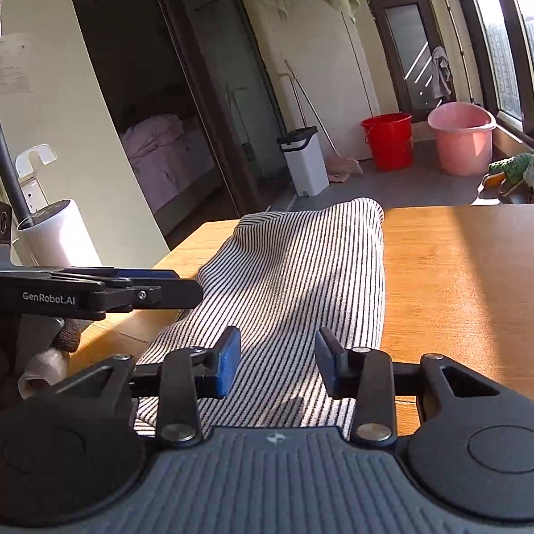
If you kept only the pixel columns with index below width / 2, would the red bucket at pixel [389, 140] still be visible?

No

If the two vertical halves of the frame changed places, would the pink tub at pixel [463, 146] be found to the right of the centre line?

No

